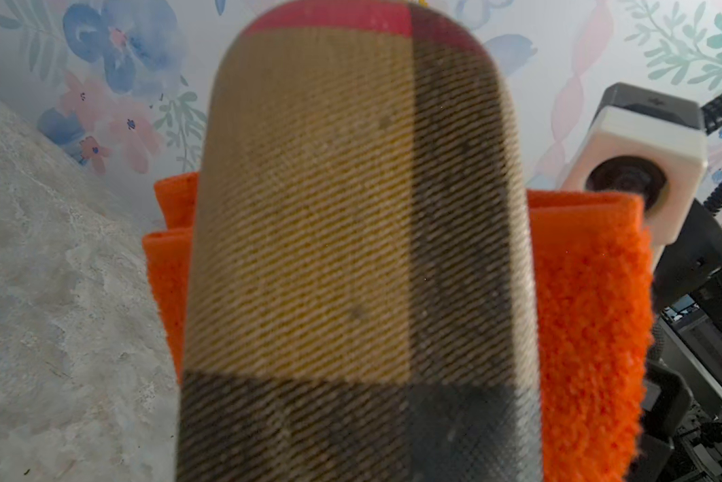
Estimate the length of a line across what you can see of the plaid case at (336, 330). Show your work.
Actual span ≈ 5.4 cm
Opposite edges: (185, 330), (535, 330)
Span in the image = 535 − 185 = 350 px
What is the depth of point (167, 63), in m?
0.590
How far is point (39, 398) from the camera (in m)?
0.387
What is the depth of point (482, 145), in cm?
7.6
